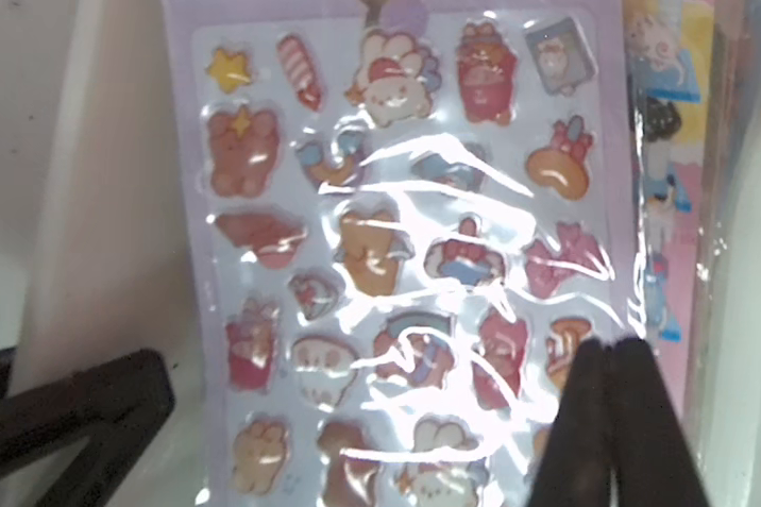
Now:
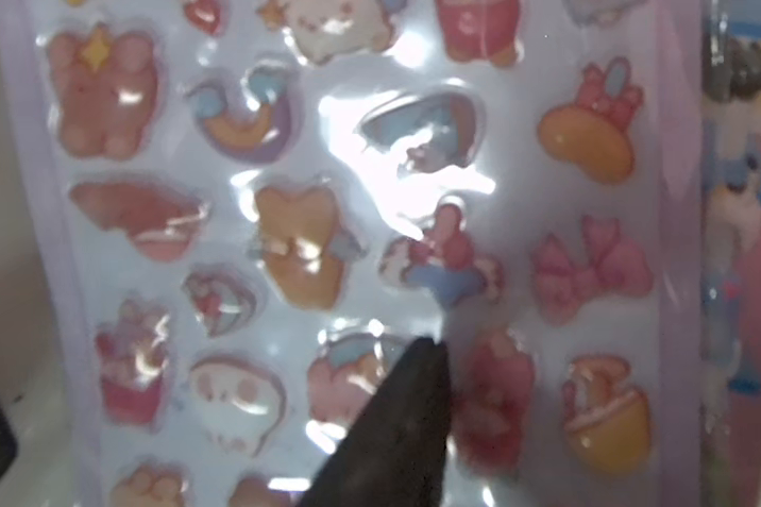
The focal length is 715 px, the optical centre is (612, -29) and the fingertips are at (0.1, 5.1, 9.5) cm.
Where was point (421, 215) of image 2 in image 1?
[450, 227]
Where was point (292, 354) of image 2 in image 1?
[363, 329]
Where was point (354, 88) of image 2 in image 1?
[406, 143]
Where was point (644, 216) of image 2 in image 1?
[596, 220]
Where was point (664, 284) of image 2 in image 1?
[611, 267]
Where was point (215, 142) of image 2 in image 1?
[314, 182]
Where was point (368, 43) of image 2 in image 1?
[416, 112]
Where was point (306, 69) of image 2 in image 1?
[375, 131]
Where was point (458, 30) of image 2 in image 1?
[473, 101]
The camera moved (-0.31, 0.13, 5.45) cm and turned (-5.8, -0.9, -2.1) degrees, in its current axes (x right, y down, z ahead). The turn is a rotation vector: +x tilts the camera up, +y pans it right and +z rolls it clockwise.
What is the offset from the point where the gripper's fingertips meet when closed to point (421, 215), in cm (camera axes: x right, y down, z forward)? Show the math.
Match in image 1: (450, 227)
Lens distortion: small, but non-square pixels can throw off triangulation
Depth ≈ 10.0 cm
Right of the camera ≈ -2.7 cm
Down from the camera ≈ 3.2 cm
Offset = (right, down, depth) - fingertips = (-2.7, 3.2, 10.0) - (0.1, 5.1, 9.5) = (-2.8, -1.9, 0.5) cm
Is that point where the fingertips would close? maybe
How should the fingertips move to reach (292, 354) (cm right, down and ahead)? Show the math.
Match in image 1: (363, 329)
Lens distortion: small
With the camera's turn undone = (363, 329) rotated by (5.8, 0.9, 2.1) degrees = (375, 232)
Disparity in y = 232 - 354 = -122 px
Pixels from centre = 232 - (-29) = 261 px
Depth = (focal length · move down - pixels from centre · move ahead) / disparity = (715 · 0.13 - 261 · 5.45) / (-122) = (92.95 - 1422.45) / (-122) = -1329.5 / (-122) = 10.9 cm
Right of the camera ≈ -4.9 cm
Down from the camera ≈ 5.5 cm
Offset = (right, down, depth) - fingertips = (-4.9, 5.5, 10.9) - (0.1, 5.1, 9.5) = (-5.0, 0.4, 1.4) cm
Is that point where the fingertips would close? maybe
